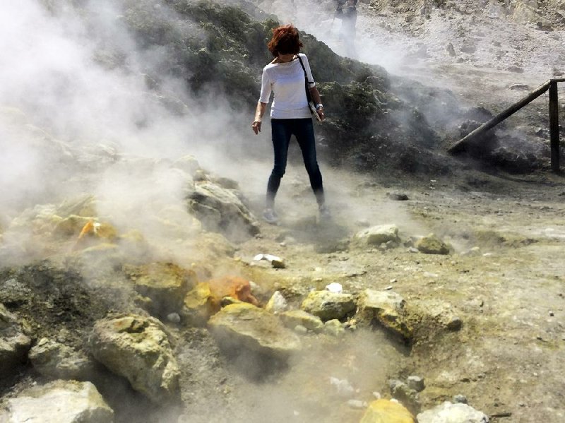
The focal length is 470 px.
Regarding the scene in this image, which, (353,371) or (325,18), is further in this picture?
(325,18)

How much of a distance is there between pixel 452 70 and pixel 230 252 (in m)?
10.1

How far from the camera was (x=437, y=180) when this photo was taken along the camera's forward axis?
606 centimetres

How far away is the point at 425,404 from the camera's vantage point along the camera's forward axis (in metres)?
1.98

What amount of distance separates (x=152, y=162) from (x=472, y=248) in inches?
106

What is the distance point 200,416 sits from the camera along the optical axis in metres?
1.93

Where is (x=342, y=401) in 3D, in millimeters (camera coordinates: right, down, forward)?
(259, 816, 2023)

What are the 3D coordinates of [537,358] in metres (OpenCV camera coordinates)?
(1.12, 0.64, 2.07)

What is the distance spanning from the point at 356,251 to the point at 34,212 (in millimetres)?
2295

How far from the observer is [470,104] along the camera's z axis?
26.7 ft

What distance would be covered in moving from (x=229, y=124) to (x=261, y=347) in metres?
4.27

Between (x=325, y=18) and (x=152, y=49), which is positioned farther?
(x=325, y=18)

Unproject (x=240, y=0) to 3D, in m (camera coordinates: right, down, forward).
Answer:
(-0.76, -3.79, 8.47)

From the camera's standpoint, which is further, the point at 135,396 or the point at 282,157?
the point at 282,157

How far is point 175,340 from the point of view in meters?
2.24

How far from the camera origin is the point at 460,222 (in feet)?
13.7

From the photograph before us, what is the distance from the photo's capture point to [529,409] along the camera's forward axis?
1830 mm

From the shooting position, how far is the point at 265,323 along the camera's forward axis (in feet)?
7.65

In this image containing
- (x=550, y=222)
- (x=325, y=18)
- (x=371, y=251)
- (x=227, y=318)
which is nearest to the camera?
(x=227, y=318)

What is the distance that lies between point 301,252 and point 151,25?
4363 mm

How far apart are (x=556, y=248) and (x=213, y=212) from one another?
8.23 ft

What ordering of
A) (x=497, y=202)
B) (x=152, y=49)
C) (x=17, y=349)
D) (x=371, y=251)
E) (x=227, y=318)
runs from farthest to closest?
1. (x=152, y=49)
2. (x=497, y=202)
3. (x=371, y=251)
4. (x=227, y=318)
5. (x=17, y=349)

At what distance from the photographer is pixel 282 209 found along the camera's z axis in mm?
4535
